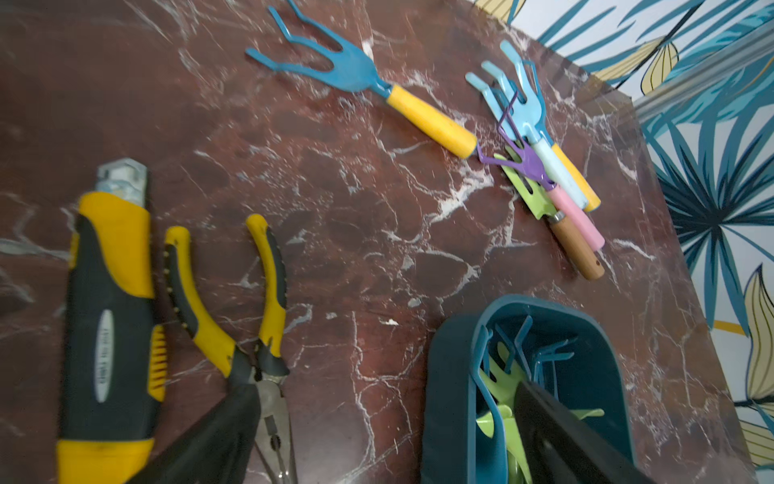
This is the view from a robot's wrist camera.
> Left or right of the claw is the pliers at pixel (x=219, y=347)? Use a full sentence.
To center on the pliers at pixel (x=219, y=347), the arm must translate left.
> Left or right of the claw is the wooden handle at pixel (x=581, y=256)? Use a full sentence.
To center on the wooden handle at pixel (x=581, y=256), the arm must translate right.
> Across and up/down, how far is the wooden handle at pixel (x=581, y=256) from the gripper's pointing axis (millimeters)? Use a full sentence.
The sideways and vertical offset from the gripper's axis to the wooden handle at pixel (x=581, y=256) is 236 millimeters right and 75 millimeters down.
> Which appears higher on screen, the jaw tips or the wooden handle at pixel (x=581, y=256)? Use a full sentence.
The wooden handle at pixel (x=581, y=256) is higher in the photo.
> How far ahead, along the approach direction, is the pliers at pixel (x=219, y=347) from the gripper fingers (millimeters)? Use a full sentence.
Along the tool axis, the pliers at pixel (x=219, y=347) sits beyond the tool tip by 47 millimeters.
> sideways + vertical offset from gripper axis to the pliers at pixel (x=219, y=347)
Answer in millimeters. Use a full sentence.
Aligning the claw with the pliers at pixel (x=219, y=347) in gripper coordinates takes 93 millimeters left and 29 millimeters down.
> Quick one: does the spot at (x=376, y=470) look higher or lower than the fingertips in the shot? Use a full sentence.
The spot at (x=376, y=470) is lower in the shot.
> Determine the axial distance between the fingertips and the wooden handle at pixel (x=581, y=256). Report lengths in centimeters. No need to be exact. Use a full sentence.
The forward offset of the wooden handle at pixel (x=581, y=256) from the gripper's fingertips along the tool axis is 22 centimeters.
